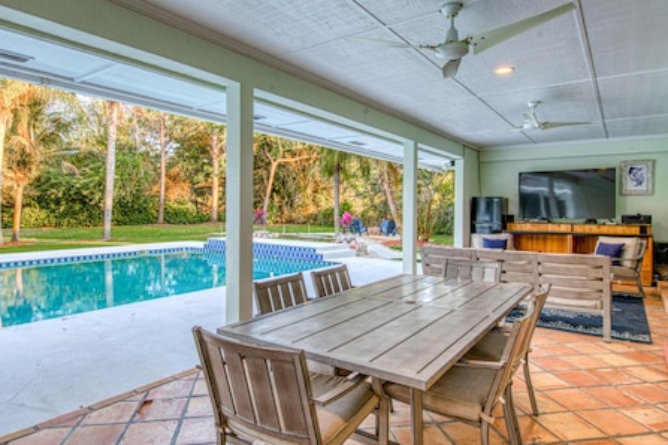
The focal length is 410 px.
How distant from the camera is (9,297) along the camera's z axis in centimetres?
626

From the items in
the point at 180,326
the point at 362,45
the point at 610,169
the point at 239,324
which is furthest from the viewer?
the point at 610,169

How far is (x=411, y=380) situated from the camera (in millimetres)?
1467

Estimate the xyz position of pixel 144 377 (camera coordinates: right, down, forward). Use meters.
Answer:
(-1.41, 1.14, 3.01)

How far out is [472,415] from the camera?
1.82 m

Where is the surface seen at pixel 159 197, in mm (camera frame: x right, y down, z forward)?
(-6983, -1004, 15954)

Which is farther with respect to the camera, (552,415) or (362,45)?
(362,45)

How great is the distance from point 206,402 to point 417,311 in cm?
149

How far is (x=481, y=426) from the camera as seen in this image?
1.82m

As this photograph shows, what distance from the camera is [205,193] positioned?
16.9 metres

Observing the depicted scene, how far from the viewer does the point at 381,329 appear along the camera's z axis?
2033 mm

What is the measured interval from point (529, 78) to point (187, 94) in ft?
11.2

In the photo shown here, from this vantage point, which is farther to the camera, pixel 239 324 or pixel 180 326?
pixel 180 326

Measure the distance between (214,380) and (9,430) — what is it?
5.31 feet

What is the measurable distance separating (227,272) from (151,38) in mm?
1863

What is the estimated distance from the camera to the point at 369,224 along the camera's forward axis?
1625 cm

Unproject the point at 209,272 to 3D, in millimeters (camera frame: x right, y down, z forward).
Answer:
(-2760, 1091, 8967)

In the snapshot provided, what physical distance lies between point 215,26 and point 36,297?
5853 millimetres

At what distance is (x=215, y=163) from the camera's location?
15.5m

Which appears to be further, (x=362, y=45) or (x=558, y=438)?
(x=362, y=45)

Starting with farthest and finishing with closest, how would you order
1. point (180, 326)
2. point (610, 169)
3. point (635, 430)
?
point (610, 169) → point (180, 326) → point (635, 430)

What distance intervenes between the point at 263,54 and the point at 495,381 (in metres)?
2.98

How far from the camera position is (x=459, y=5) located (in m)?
2.56
